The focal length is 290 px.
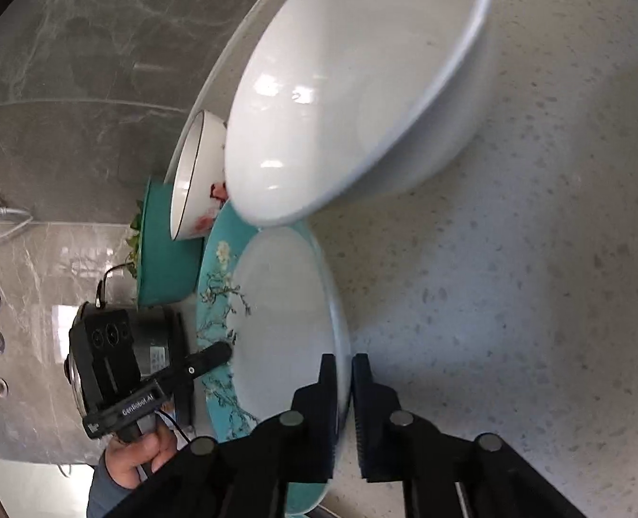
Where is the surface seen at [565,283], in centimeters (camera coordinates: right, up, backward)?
(8.0, -0.6, -6.9)

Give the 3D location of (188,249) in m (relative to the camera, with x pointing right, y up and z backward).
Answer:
(-0.132, 0.012, -0.273)

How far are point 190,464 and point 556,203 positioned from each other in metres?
0.133

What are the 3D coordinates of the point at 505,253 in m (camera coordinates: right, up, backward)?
(0.066, 0.003, -0.088)

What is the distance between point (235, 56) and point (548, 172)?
0.320 m

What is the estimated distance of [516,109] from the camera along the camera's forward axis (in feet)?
0.276

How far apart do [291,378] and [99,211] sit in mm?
777

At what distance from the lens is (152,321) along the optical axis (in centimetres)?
29.1

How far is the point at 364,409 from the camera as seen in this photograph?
3.01 inches

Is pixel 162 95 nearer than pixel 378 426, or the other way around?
pixel 378 426

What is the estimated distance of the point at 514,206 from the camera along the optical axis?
0.086 meters

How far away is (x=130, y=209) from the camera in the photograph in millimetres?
634

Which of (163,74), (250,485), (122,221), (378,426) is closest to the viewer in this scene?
(250,485)

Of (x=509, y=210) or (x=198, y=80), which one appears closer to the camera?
(x=509, y=210)

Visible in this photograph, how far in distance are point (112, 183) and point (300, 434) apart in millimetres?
663

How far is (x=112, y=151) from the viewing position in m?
0.390

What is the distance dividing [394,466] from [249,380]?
130 millimetres

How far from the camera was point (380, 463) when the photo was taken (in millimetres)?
57

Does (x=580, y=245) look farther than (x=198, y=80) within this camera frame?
No

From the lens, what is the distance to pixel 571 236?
0.224ft

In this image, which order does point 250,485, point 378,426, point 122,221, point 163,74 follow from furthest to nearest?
point 122,221 → point 163,74 → point 378,426 → point 250,485

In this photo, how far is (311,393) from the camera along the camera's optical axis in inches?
3.35

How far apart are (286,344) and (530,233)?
0.125 meters
